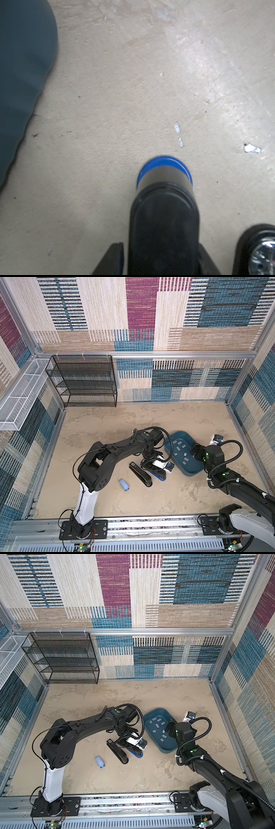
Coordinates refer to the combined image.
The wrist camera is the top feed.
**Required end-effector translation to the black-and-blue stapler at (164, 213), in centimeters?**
0.4 to the right, 3.5 up and 0.9 back

